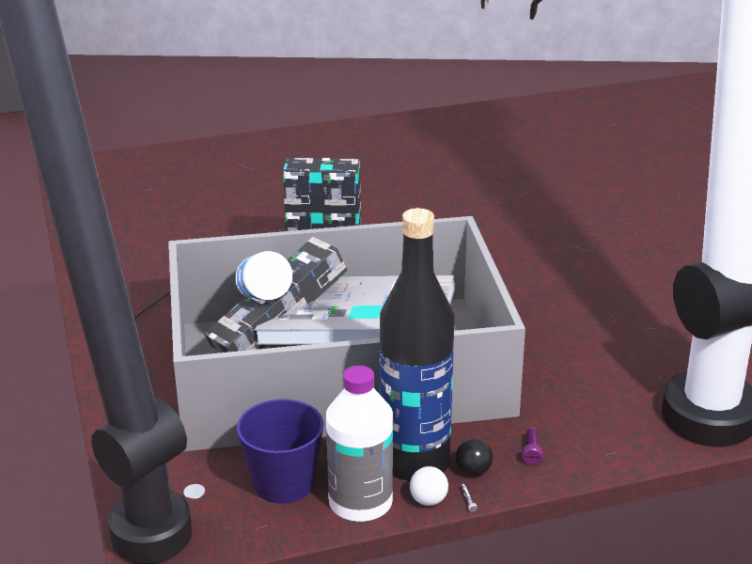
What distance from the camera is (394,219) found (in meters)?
1.842

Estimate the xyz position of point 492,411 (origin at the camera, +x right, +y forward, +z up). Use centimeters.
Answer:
(13.1, 143.3, -14.6)

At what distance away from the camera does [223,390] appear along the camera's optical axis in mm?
1360

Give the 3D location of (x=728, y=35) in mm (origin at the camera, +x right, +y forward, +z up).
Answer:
(336, 1211, 236)

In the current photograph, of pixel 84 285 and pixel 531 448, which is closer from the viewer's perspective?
pixel 84 285

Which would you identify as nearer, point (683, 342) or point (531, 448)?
point (531, 448)

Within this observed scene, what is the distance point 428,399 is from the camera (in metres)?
1.293

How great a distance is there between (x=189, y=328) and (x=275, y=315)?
17.9 centimetres

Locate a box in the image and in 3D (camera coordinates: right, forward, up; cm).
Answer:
(304, 289), at (-8.4, 148.1, -0.9)

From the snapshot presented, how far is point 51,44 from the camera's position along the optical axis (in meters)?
1.039

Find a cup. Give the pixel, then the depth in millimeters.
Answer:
(281, 434), 1356 millimeters

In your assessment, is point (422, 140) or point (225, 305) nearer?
point (225, 305)

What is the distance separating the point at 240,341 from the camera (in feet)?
4.725

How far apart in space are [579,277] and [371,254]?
0.299 m

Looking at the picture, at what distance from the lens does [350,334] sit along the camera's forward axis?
1423mm

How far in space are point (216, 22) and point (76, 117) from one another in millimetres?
3665

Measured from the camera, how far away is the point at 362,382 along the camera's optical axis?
1.230 meters

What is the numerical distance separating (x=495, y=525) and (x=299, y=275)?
374mm

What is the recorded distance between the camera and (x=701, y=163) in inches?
78.49
